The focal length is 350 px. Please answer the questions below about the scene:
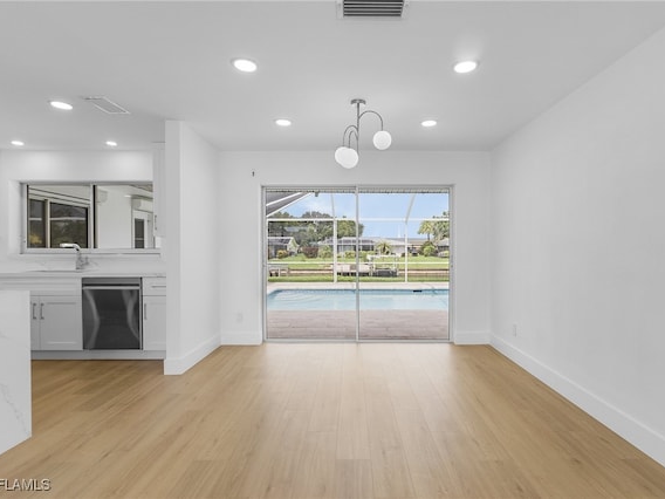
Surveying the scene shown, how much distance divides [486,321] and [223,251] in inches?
138

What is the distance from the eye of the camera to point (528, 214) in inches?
137

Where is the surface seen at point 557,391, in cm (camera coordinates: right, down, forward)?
(191, 120, 291)

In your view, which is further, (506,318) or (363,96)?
(506,318)

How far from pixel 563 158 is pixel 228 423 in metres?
3.34

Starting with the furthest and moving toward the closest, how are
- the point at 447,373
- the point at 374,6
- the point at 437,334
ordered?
the point at 437,334 → the point at 447,373 → the point at 374,6

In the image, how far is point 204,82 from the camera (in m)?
2.69

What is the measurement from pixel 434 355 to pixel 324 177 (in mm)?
2552

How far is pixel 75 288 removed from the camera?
397cm

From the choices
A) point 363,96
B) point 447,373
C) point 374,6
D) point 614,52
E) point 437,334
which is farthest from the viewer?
point 437,334

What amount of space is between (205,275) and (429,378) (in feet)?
8.76

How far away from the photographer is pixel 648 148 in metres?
2.04

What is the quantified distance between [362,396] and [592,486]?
1576mm

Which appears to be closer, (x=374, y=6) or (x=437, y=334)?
(x=374, y=6)

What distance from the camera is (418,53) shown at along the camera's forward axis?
2216mm

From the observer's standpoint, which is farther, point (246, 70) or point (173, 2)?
point (246, 70)

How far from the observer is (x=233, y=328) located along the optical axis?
4.56m

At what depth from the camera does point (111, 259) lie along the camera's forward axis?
4656mm

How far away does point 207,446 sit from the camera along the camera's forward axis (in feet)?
7.20

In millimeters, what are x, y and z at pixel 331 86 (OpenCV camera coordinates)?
(-1, -1247, 2691)

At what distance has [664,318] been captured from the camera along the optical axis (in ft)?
6.36

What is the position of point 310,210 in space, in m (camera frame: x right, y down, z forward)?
(-0.33, -0.61, 5.44)

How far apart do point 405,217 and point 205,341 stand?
13.3 feet
